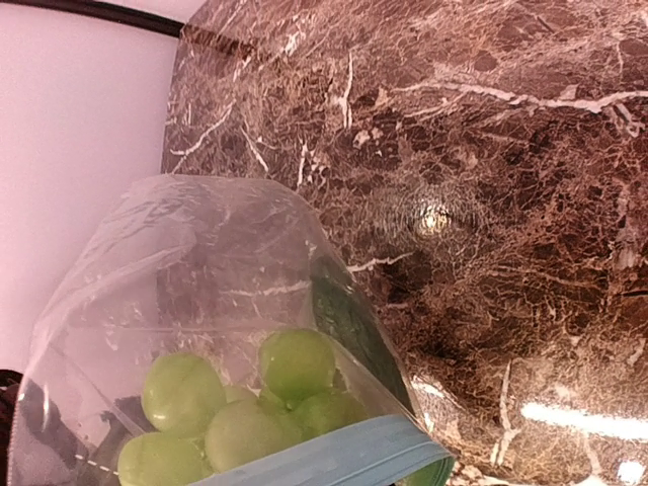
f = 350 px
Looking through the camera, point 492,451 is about 0.173 m away.
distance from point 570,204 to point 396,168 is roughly 0.121 m
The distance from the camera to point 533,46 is 0.159 m.
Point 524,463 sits 0.156 m from the camera.
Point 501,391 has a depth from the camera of 0.175 m.
